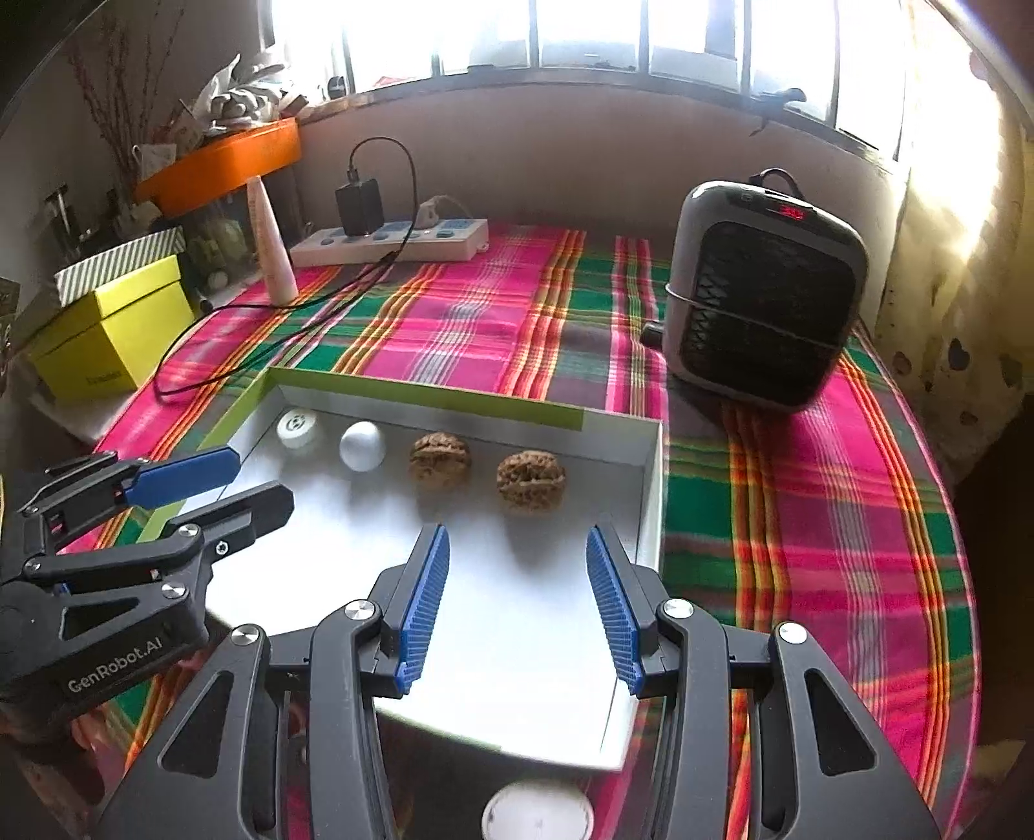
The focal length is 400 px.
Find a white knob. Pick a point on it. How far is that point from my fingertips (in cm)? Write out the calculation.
Where the fingertips would meet: at (517, 543), depth: about 12.9 cm
White knob: at (362, 446), depth: about 19.3 cm
Ahead = object depth - fingertip depth = 19.3 - 12.9 = 6.4 cm
Right of the fingertips: about -7.8 cm
Down from the fingertips: about -3.0 cm
Total distance = sqrt(ahead^2 + right^2 + down^2) = sqrt(6.4^2 + (-7.8)^2 + (-3.0)^2) = 10.5 cm
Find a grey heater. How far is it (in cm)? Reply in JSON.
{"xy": [766, 294], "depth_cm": 17.2}
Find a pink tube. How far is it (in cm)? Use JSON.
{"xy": [272, 249], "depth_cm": 31.6}
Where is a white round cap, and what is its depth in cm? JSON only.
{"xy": [298, 427], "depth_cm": 20.5}
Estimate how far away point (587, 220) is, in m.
0.47
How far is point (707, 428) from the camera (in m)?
0.22
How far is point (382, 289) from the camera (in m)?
0.35
